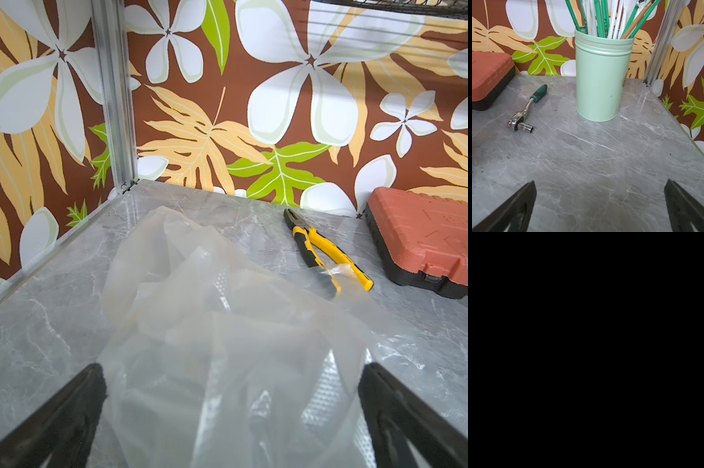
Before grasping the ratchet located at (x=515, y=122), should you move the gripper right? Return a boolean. false
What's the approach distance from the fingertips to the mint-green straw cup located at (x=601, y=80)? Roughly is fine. 7 inches
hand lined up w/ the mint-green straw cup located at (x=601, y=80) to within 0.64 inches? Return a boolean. false
